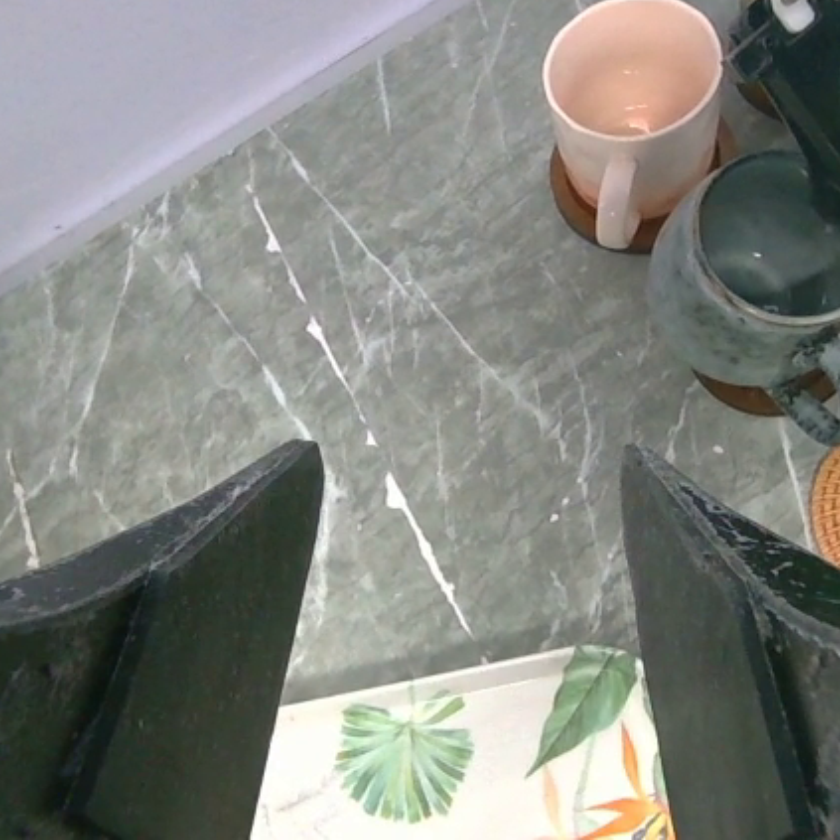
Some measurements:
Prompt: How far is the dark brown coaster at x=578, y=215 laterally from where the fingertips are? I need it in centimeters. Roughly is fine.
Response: About 4 cm right.

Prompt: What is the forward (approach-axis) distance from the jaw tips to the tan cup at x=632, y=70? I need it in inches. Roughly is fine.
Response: Estimated 13 in.

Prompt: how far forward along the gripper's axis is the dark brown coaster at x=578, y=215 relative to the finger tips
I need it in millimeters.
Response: The dark brown coaster at x=578, y=215 is 281 mm ahead.

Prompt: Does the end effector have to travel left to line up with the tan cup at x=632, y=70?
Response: no

